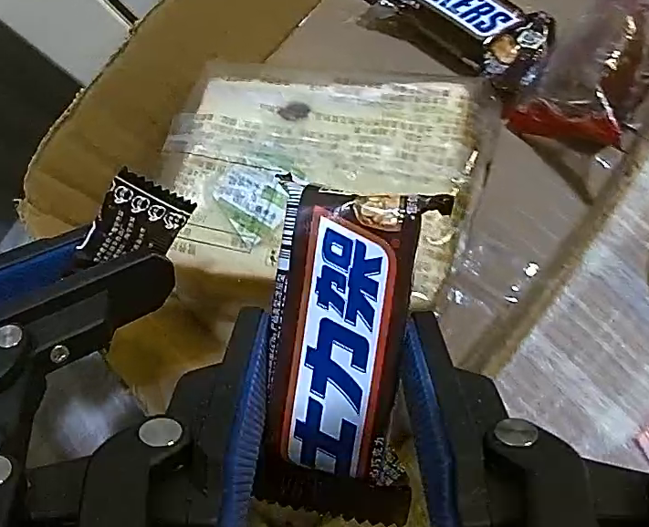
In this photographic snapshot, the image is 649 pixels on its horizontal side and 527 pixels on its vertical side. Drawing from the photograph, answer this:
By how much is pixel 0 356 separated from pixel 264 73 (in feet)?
0.464

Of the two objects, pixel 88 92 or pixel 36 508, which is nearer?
pixel 36 508

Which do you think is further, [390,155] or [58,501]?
[390,155]

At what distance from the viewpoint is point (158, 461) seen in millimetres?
73

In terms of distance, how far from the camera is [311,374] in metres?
0.111

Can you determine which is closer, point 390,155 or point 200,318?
point 390,155

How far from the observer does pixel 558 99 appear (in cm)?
16.4

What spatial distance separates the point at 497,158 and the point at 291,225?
11.1 centimetres

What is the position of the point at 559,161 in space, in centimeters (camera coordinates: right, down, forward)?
(8.5, -3.5, 18.9)

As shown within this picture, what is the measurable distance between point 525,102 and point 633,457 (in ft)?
0.426

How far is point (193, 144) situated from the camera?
0.648ft

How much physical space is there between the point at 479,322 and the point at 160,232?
0.359 feet

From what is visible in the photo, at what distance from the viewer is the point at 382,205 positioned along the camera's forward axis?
115 mm

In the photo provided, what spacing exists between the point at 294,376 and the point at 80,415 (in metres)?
0.165

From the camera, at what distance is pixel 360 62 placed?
0.225 meters

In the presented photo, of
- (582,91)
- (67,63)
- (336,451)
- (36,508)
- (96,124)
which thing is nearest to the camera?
(36,508)

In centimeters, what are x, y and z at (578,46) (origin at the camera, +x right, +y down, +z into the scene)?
(8.4, -6.9, 16.1)

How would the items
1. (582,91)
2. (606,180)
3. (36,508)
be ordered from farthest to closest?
(606,180) > (582,91) > (36,508)

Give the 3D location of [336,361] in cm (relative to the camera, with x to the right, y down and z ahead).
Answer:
(0.2, 2.0, 11.1)

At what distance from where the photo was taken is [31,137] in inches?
15.69

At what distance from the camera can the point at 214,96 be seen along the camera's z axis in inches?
7.97

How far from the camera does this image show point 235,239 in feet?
0.599

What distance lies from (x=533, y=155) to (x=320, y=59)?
10.1 centimetres
